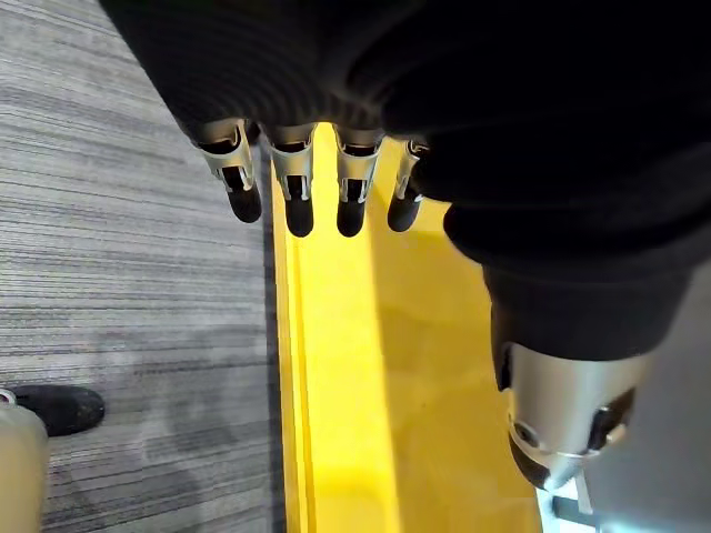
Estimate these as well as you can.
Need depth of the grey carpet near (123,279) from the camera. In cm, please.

51.5

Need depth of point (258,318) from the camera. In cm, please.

60.3

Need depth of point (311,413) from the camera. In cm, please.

38.7

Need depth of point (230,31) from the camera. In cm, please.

5.7

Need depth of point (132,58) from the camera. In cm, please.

59.4

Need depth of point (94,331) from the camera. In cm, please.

48.2

